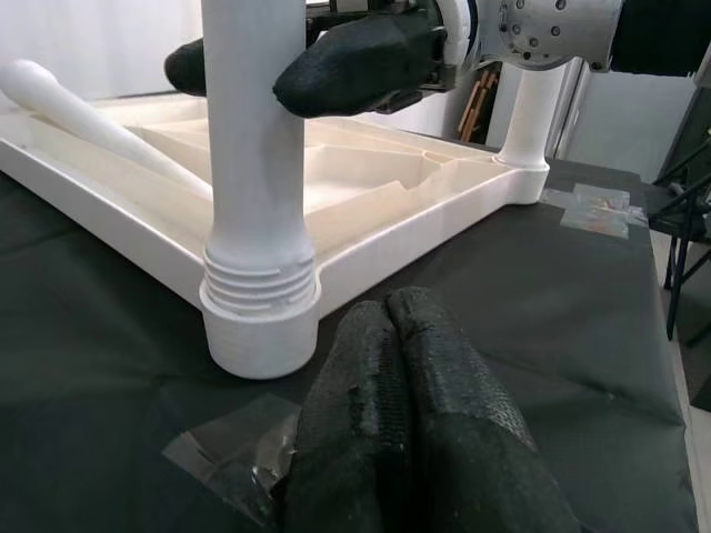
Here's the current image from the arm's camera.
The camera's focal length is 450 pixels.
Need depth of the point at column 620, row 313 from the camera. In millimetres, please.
293 mm.
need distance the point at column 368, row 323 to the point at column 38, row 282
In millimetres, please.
262 mm.
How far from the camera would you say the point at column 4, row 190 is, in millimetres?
376 mm.
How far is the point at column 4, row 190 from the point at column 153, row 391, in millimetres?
303 mm.
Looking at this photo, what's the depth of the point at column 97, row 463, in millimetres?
158 mm.
